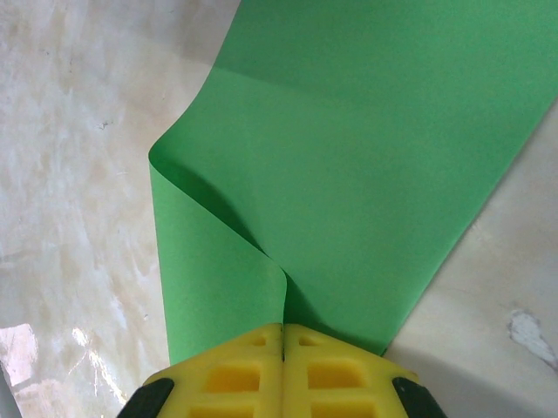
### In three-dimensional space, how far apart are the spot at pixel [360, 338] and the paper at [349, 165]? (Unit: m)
0.04

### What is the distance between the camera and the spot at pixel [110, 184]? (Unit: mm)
157

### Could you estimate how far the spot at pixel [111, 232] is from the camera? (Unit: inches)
6

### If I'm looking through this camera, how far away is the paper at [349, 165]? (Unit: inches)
4

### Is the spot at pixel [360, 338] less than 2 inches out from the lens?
No

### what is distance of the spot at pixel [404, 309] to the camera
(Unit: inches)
3

